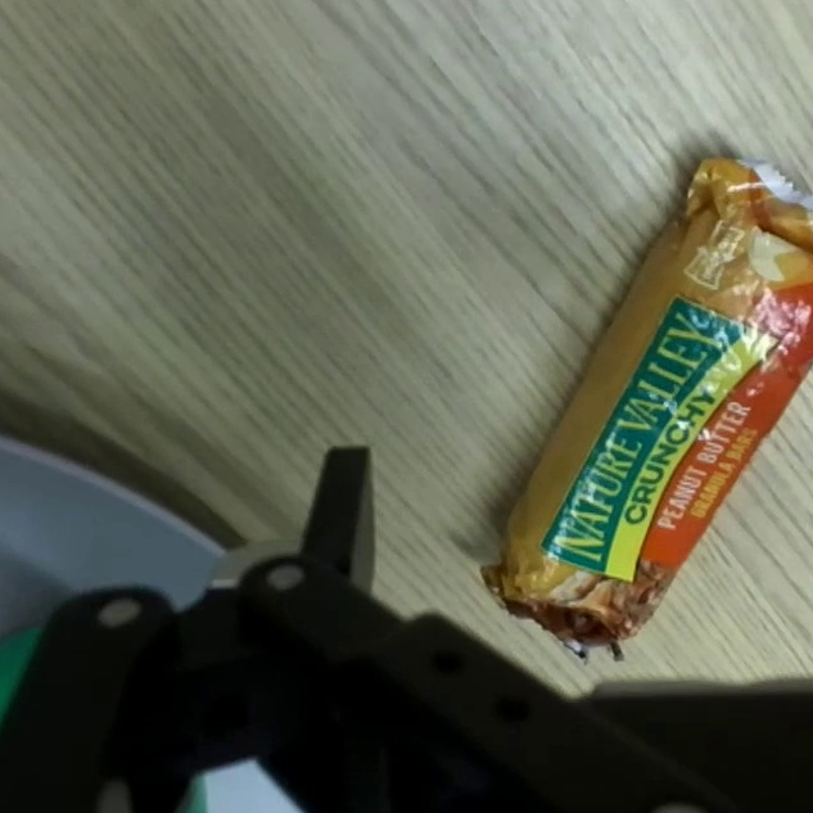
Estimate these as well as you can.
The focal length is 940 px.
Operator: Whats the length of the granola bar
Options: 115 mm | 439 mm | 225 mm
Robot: 115 mm
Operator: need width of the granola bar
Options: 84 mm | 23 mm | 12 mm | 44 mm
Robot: 44 mm
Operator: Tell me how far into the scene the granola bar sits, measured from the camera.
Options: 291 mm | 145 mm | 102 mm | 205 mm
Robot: 205 mm
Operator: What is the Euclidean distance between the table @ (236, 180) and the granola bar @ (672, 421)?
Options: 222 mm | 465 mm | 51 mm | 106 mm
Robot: 106 mm
